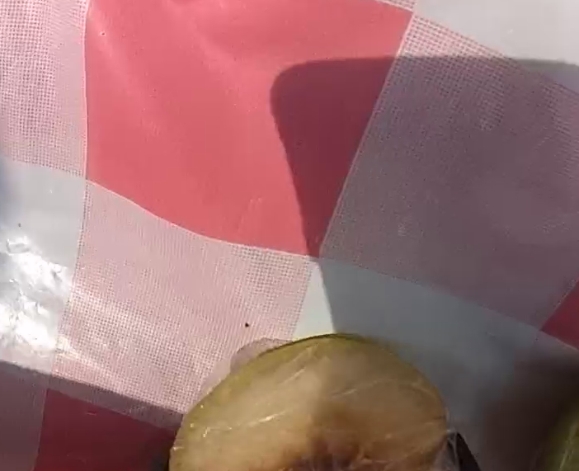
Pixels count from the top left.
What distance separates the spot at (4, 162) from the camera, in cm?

11

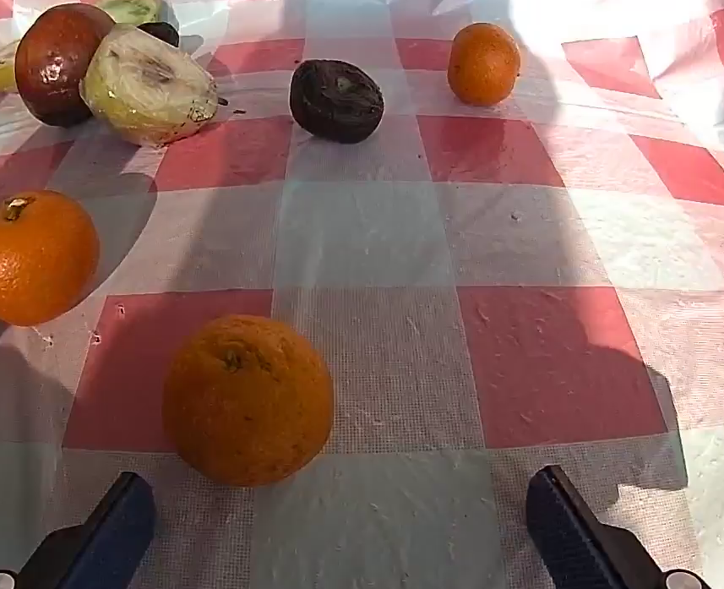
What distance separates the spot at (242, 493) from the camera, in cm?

12

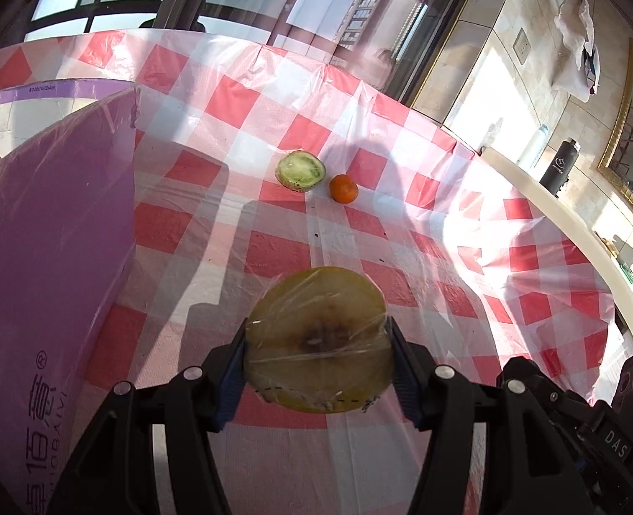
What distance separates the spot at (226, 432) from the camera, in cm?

10

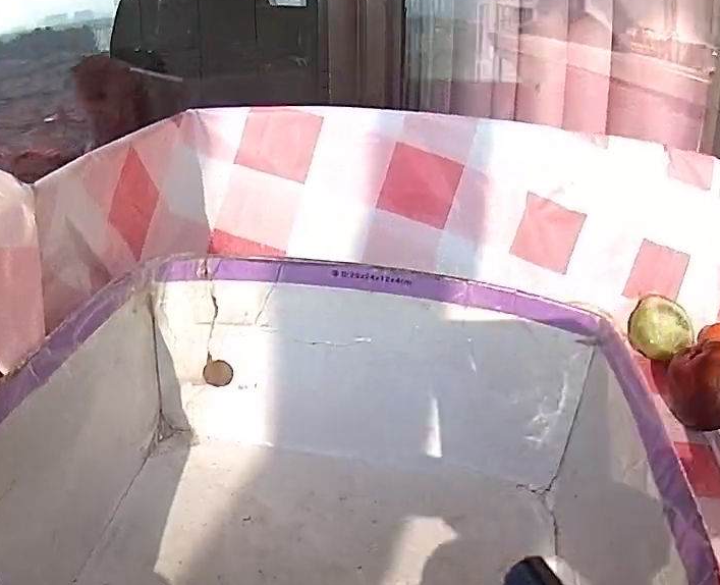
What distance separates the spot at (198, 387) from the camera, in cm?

36

